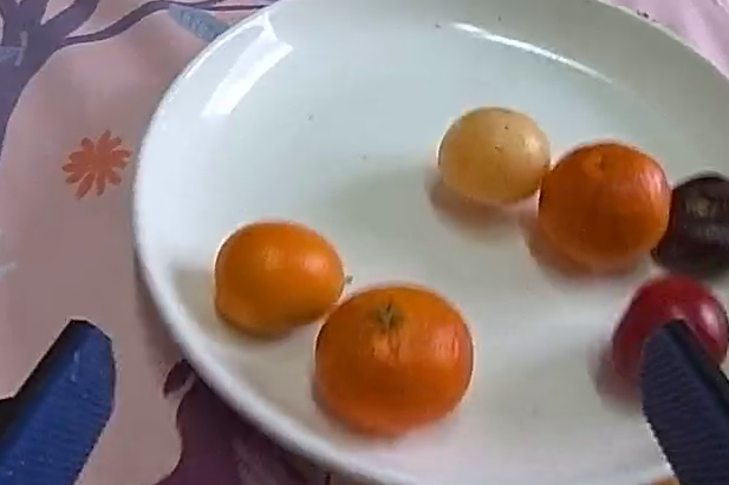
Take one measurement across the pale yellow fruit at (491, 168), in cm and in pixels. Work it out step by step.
Actual span ≈ 3.9 cm
Endpoints: (485, 210), (502, 108)
Apparent span = sqrt((502 - 485)^2 + (210 - 108)^2) = 103 px
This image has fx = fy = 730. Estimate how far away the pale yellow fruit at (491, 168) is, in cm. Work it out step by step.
Distance = focal length * actual span / apparent span = 730 * 3.9 / 103 = 27.6 cm
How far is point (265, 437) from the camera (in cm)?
21.4
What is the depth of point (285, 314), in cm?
21.3
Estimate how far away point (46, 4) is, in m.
0.383
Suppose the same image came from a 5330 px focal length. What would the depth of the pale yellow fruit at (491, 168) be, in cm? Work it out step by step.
Distance = focal length * actual span / apparent span = 5330 * 3.9 / 103 = 201.8 cm
